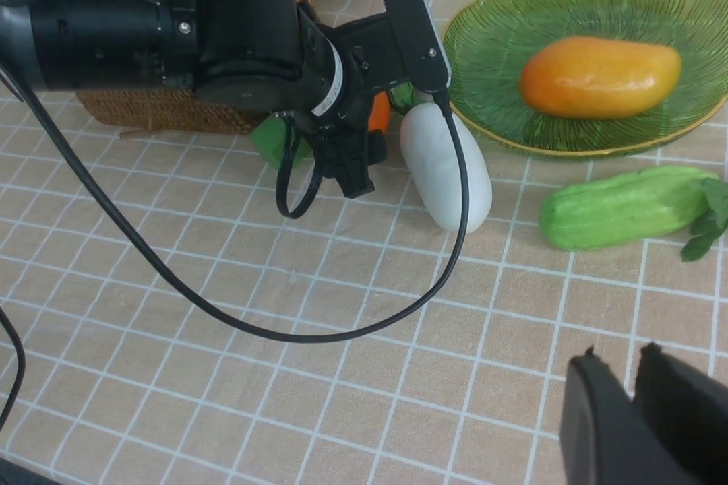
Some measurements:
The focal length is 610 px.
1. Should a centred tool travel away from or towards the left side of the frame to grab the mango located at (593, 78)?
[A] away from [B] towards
A
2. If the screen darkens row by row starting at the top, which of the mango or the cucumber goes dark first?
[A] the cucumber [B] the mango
B
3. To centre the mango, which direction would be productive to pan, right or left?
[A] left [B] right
B
